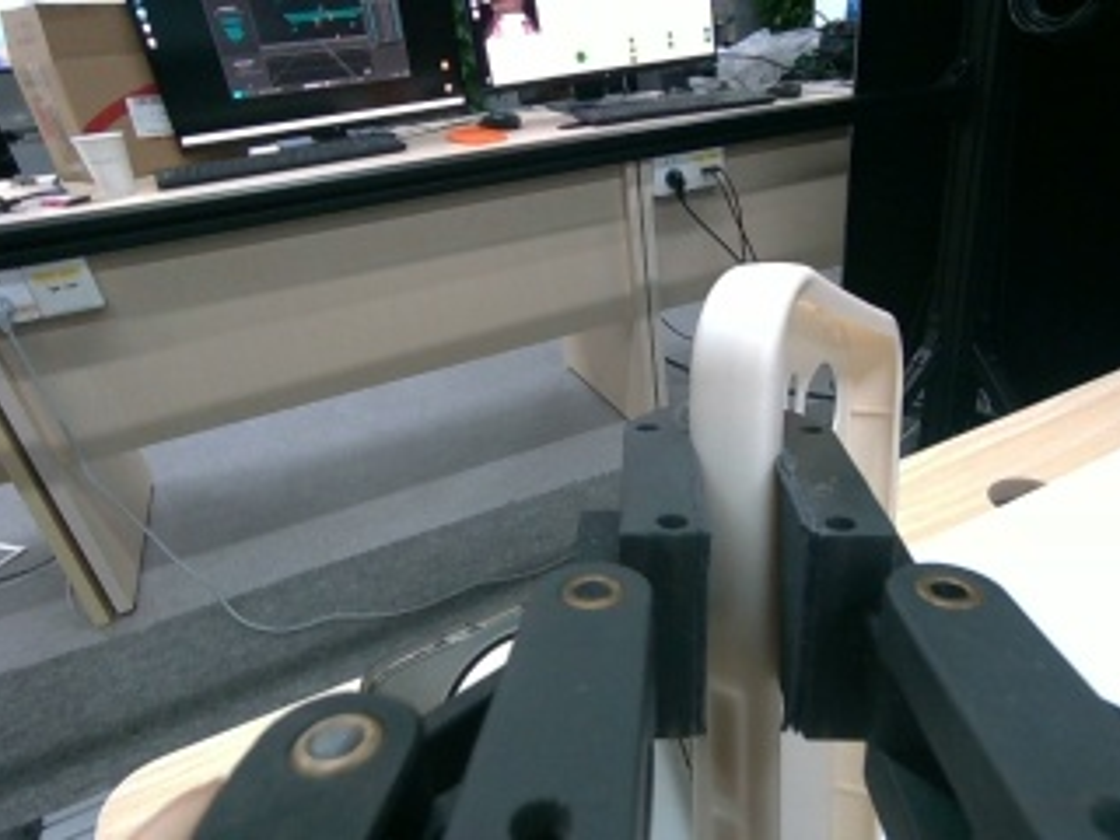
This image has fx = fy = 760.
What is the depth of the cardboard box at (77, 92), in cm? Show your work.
Real size ≈ 23.1 cm
Edges: (32, 110), (146, 66)
Apparent size = √((146 − 32)² + (110 − 66)²) = 122 px
Depth = focal length × real size ÷ apparent size = 760 × 23.1 ÷ 122 = 143.9 cm
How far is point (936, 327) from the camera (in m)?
1.543
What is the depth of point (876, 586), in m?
0.077
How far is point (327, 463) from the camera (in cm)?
202.3
